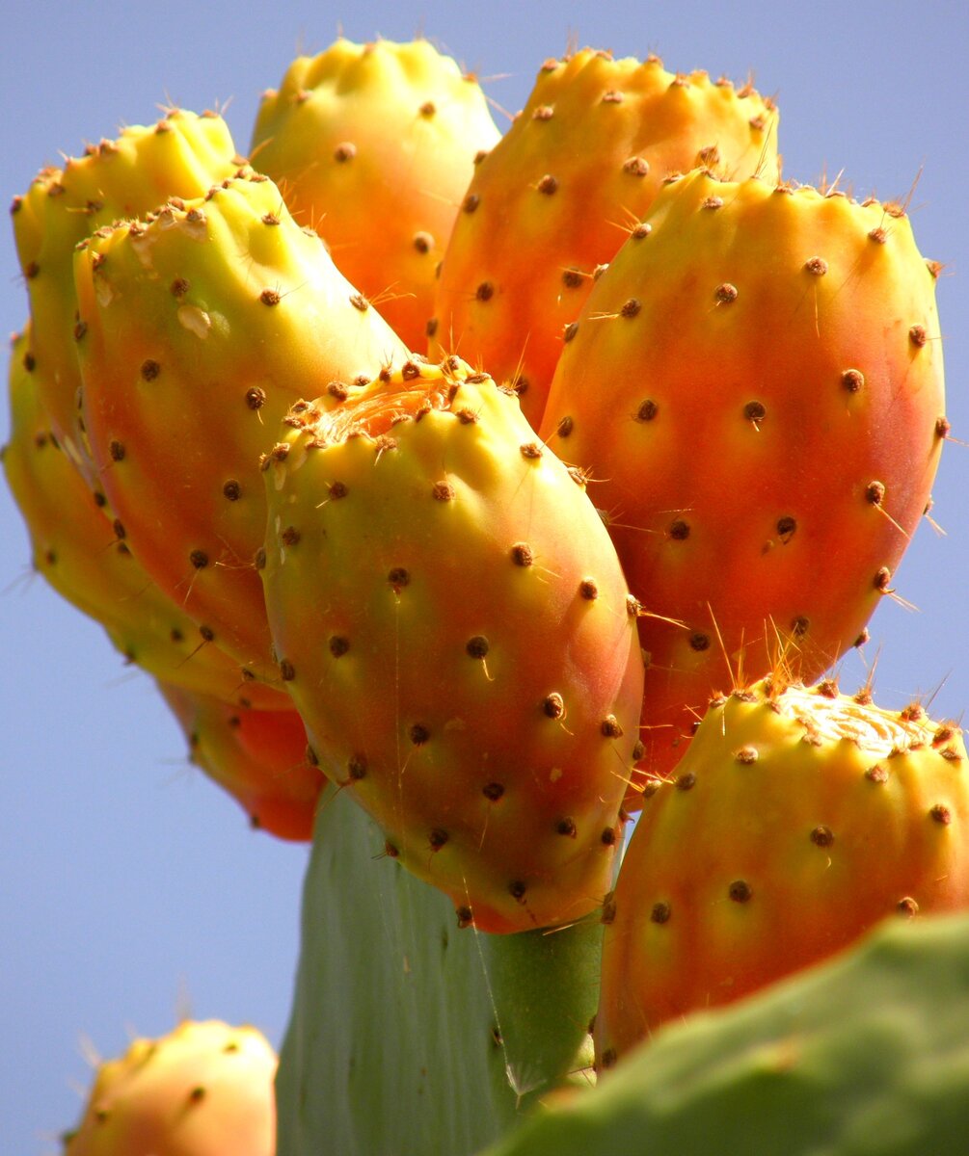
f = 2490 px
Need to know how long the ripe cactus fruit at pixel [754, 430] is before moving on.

It's 76 mm long.

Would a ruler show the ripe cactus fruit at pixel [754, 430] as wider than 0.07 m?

no

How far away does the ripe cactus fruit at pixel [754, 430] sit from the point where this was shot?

310 mm or so.

